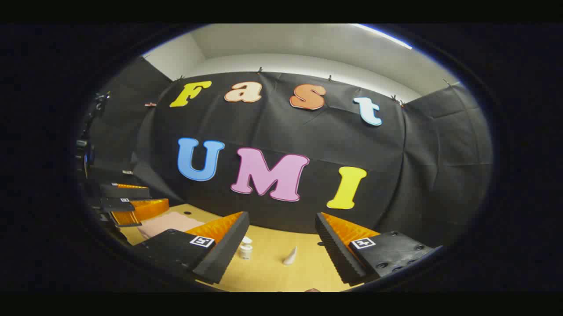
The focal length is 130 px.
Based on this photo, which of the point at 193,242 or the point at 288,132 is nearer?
the point at 193,242

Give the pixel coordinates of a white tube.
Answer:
(290,256)

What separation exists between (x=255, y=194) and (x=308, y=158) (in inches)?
13.70

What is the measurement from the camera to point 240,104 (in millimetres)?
654

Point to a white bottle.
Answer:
[245, 249]

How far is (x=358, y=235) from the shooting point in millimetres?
81

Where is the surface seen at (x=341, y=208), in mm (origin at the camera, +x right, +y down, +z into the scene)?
(336, 258, 667)

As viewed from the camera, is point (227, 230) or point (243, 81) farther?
point (243, 81)

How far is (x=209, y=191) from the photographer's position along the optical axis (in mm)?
716

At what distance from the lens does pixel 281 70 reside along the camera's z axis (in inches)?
26.16

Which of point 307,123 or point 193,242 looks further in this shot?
point 307,123

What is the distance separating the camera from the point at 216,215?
776 millimetres

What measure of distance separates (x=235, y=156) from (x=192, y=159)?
1.024 feet

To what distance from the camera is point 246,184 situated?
2.249 feet

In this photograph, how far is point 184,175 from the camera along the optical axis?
67.8cm

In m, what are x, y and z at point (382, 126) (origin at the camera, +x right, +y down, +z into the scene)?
(0.638, -0.307, 0.607)

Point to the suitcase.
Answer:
[165,223]

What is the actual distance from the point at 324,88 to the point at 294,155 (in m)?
0.516

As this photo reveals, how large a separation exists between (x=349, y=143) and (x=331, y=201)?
1.213ft

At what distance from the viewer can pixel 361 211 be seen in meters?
0.656
